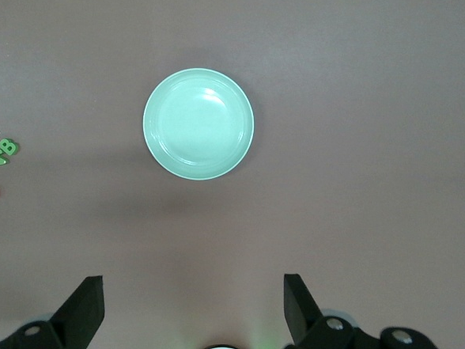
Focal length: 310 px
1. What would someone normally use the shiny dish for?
It is normally used for holding or serving food.
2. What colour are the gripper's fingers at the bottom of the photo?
The gripper's fingers are black.
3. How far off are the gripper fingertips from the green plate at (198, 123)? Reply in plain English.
Measured from the fingertips, the green plate at (198, 123) is 16.8 inches away.
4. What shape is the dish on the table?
Round, like a circle.
